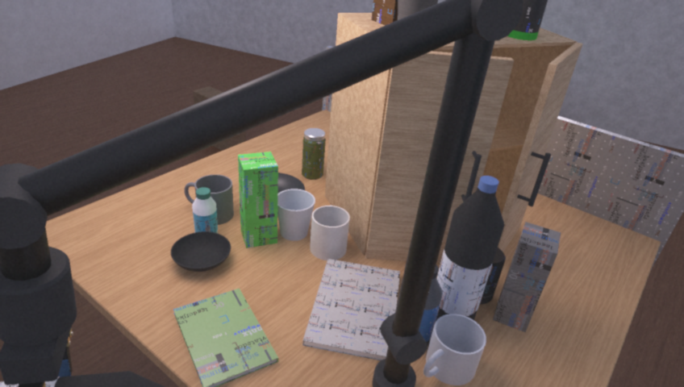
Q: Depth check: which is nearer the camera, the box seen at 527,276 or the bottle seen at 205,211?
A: box
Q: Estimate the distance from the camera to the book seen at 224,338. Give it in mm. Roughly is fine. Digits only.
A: 856
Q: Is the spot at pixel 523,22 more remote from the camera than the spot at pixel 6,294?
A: Yes.
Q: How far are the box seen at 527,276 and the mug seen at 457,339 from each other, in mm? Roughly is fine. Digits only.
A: 171
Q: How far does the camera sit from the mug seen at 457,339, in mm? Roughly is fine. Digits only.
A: 883
